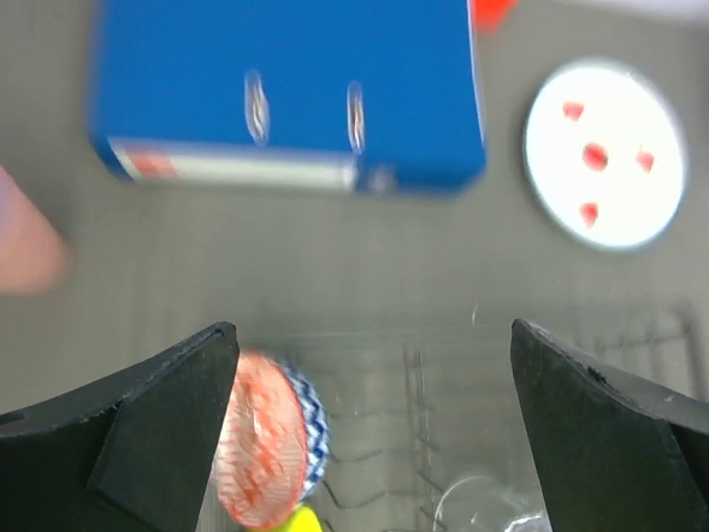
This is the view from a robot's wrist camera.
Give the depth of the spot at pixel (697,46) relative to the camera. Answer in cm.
about 60.2 centimetres

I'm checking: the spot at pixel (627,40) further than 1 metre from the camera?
no

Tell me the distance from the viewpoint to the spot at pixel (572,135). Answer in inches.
about 20.5 inches

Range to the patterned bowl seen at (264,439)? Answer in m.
about 0.301 metres

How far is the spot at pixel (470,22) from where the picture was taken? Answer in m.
about 0.440 metres

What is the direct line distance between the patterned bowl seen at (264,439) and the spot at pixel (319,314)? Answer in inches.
about 5.9 inches

